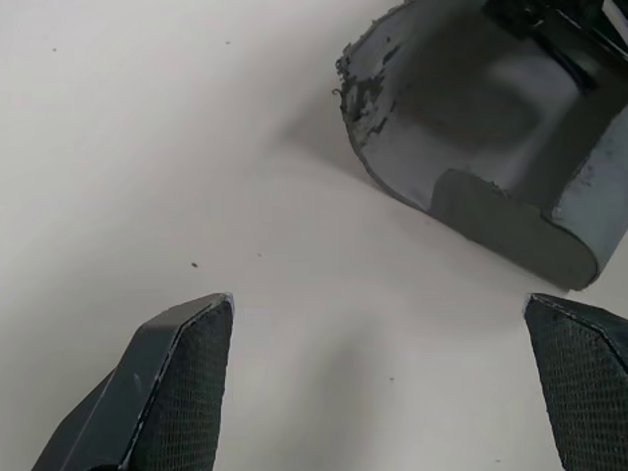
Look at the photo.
Which is the far one, the point at <206, 380> or the point at <228, 185>? Answer: the point at <228, 185>
how far between the point at <206, 380> and the point at <228, 185> Answer: 11.6 cm
What's the camera's distance to the point at <553, 72>? Answer: 18.2 cm
